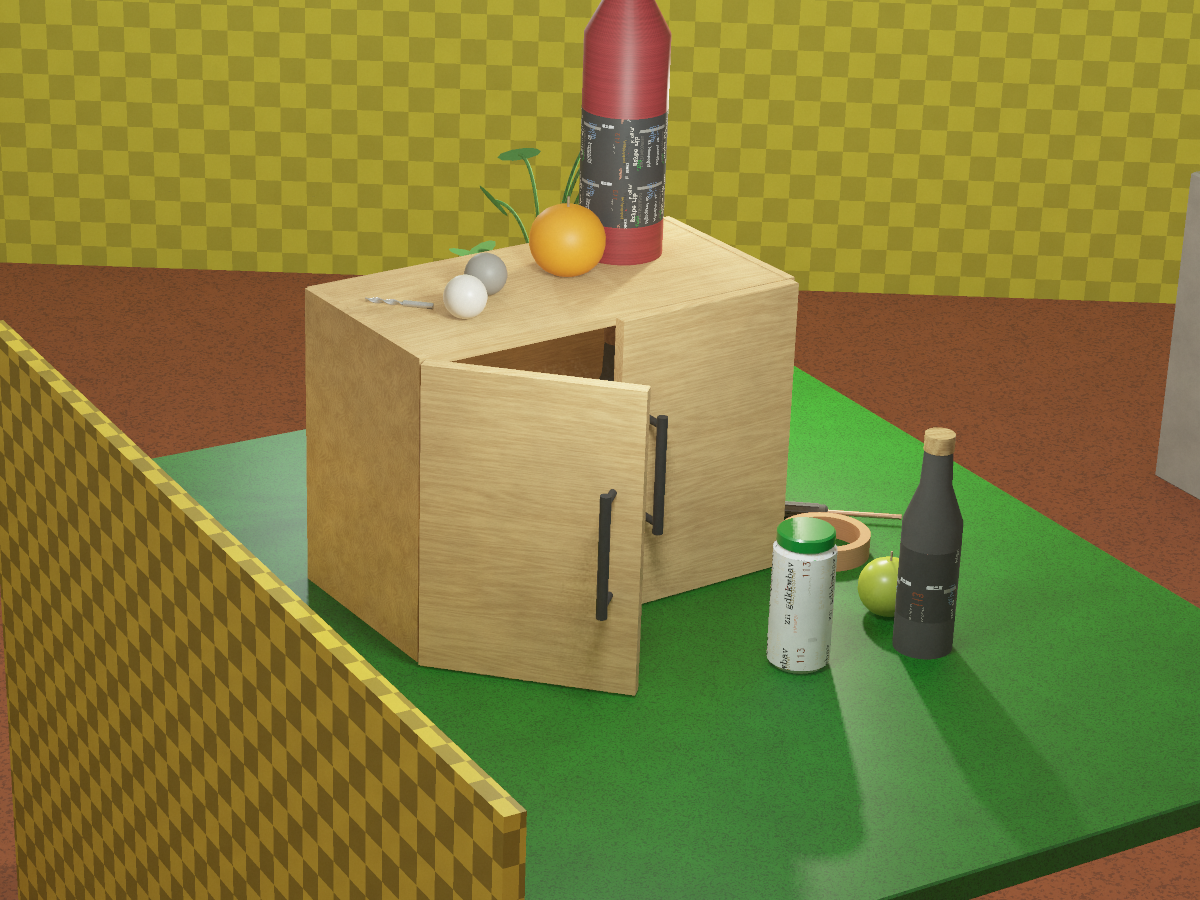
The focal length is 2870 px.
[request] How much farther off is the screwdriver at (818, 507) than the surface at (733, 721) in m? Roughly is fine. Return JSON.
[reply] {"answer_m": 0.4}
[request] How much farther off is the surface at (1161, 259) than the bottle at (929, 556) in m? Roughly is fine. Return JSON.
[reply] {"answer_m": 3.1}
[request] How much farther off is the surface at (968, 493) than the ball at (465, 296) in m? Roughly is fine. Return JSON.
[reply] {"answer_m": 0.5}
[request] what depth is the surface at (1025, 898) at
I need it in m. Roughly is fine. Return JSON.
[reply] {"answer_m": 3.8}
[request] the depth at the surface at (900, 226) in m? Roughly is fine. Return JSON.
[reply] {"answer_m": 5.9}
